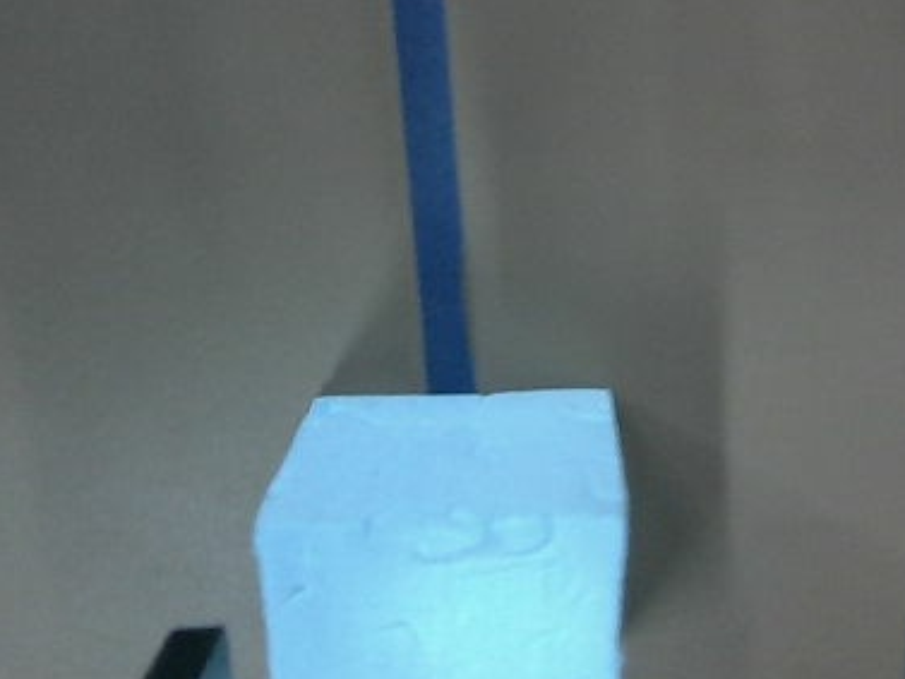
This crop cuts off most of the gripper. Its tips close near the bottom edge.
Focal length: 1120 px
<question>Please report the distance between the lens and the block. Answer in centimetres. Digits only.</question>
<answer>17.4</answer>
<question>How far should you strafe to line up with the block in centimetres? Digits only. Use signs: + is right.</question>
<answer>-1.8</answer>
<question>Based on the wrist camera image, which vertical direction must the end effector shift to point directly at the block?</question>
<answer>up</answer>
